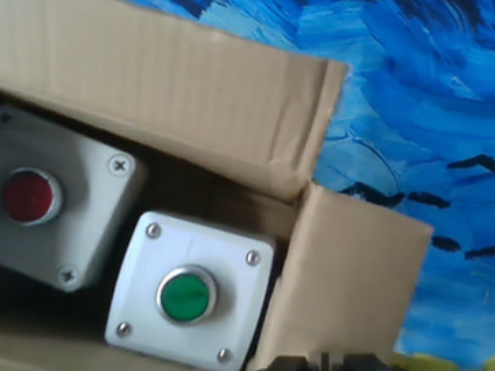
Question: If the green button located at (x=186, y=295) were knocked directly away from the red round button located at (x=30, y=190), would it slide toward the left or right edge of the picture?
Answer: Right.

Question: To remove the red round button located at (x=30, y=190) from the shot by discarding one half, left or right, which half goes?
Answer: Left.

